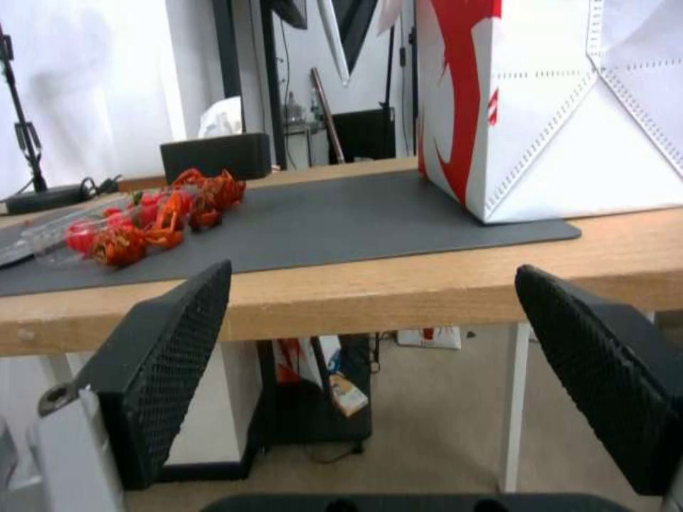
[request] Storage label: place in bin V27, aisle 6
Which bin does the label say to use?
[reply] The label says to use bin V27.
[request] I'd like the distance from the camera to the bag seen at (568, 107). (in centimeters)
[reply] About 29.4cm.
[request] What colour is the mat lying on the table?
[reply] Dark grey
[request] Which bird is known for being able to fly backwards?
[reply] The hummingbird
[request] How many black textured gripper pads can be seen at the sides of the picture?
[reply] Two
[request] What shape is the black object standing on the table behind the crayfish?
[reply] A rectangular block
